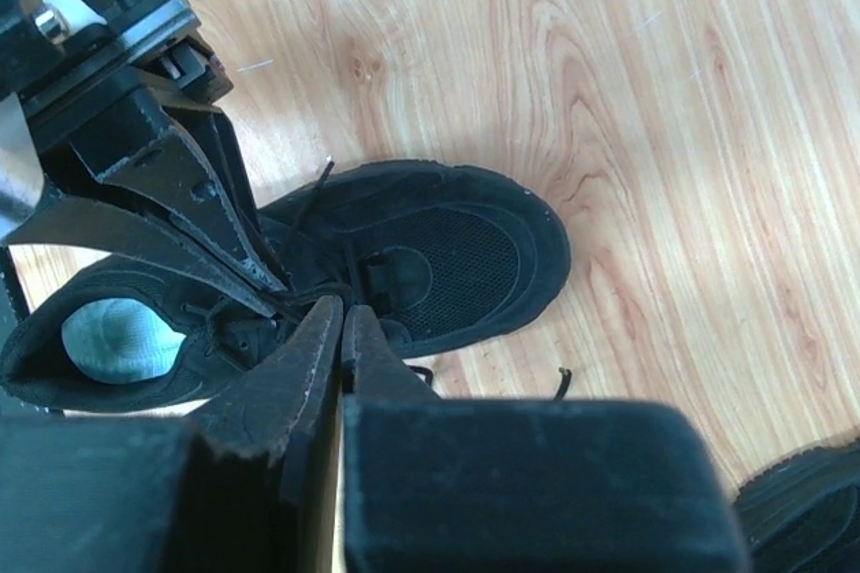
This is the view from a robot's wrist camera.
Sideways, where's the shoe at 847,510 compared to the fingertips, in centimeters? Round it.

right by 22

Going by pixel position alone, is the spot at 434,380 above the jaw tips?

no

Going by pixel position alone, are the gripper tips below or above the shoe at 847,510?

above

